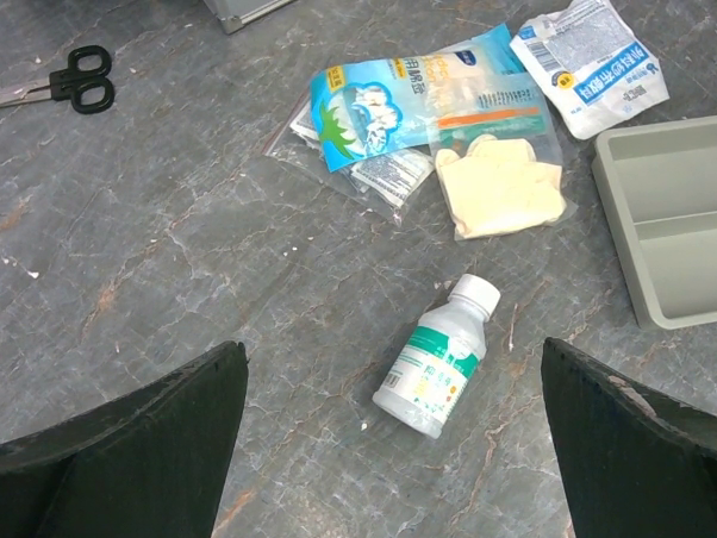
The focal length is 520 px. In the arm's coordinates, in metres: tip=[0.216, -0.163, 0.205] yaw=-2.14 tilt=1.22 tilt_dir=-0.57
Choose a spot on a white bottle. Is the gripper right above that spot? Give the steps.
White bottle: at (417, 395)
Spot straight below the gripper: (397, 407)
Offset right in the picture ~ 0.011 m
Offset up in the picture ~ 0.006 m
Picture right, in the arm's axes = (cos(yaw), sin(yaw)) = (cos(-2.14), sin(-2.14)) = (-0.539, -0.842)
Picture up, in the arm's axes = (-sin(yaw), cos(yaw)) = (0.842, -0.539)
Move = offset right * picture right + offset up * picture up = 0.011 * (-0.539, -0.842) + 0.006 * (0.842, -0.539) = (-0.001, -0.012) m
Goal = tip + move = (0.216, -0.163) + (-0.001, -0.012) = (0.215, -0.175) m
Length of the move = sqrt((-0.001)**2 + (-0.012)**2) = 0.012 m
Lined up (within 0.02 m)? 0.012 < 0.02, so yes
